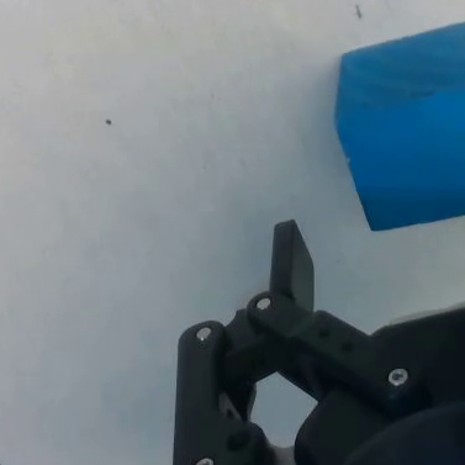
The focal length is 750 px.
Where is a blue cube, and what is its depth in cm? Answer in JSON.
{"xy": [412, 120], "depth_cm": 24.4}
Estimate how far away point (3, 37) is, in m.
0.29
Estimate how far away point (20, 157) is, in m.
0.33
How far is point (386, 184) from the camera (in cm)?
26.3
